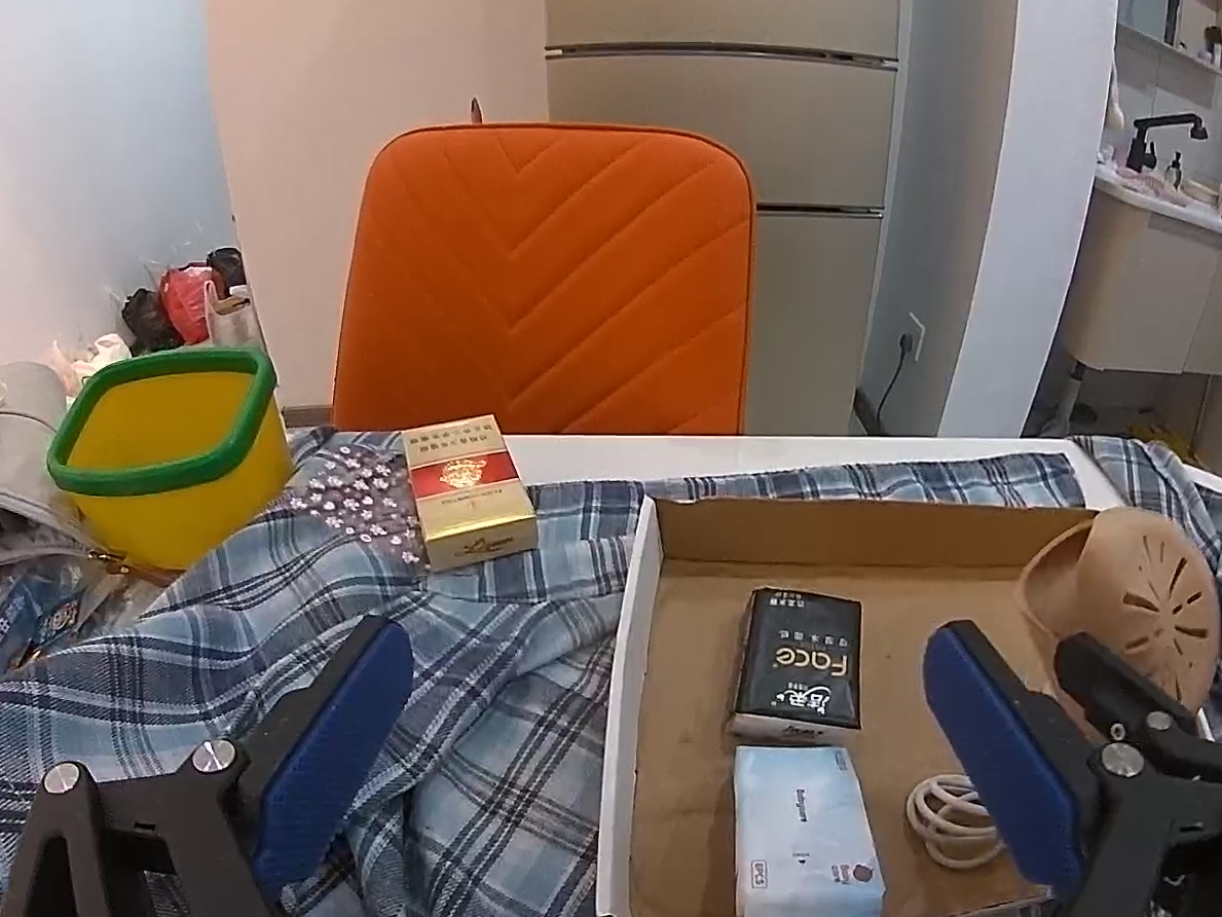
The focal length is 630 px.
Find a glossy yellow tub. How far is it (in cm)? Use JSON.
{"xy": [174, 467], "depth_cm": 22.7}
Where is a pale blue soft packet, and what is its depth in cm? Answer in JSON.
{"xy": [806, 837], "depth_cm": 15.7}
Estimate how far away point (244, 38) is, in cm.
101.7
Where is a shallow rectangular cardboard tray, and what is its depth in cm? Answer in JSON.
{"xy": [636, 631], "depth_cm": 23.5}
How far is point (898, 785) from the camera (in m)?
0.208
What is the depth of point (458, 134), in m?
0.429
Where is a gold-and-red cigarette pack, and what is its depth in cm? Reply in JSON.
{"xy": [467, 492], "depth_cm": 30.1}
